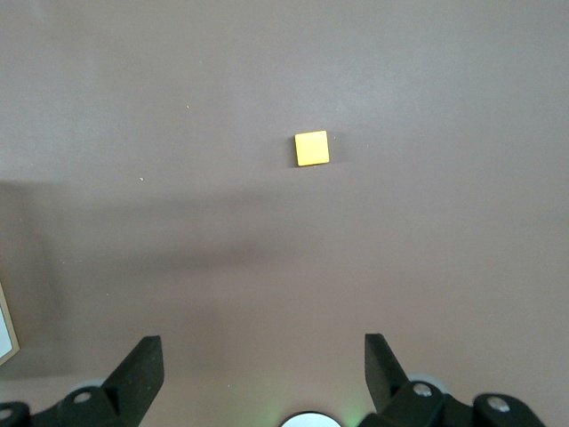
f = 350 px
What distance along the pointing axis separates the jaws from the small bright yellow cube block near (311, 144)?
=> 410 millimetres
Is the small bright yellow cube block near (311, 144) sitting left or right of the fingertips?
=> Right
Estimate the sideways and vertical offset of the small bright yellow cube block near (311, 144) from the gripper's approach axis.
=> 55 millimetres to the right; 127 millimetres up
